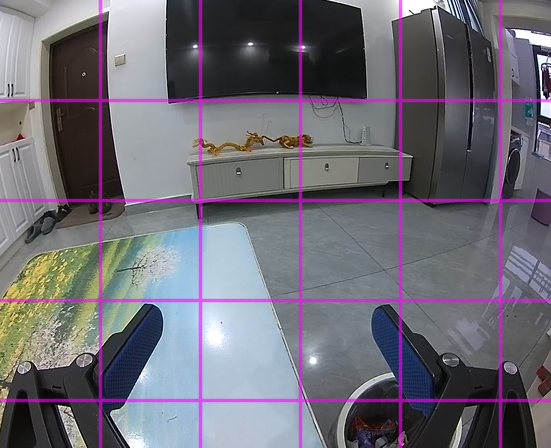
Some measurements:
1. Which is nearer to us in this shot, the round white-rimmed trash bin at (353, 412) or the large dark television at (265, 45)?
the round white-rimmed trash bin
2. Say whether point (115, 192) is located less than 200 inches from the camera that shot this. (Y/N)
Y
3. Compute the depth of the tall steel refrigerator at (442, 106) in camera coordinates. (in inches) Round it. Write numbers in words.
fifty-eight inches
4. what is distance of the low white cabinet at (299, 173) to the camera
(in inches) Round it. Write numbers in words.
sixty-nine inches
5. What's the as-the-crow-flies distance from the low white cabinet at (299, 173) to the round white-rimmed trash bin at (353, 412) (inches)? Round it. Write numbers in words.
sixty-two inches
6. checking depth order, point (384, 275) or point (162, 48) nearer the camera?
point (384, 275)
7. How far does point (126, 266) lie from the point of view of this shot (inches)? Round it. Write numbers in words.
sixteen inches
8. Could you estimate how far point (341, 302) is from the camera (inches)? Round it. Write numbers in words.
thirty-eight inches
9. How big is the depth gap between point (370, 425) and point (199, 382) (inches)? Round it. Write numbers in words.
eight inches
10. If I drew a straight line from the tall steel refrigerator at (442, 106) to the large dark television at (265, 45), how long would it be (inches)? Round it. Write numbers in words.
fifty-five inches
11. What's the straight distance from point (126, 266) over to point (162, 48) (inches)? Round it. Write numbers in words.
sixty-nine inches
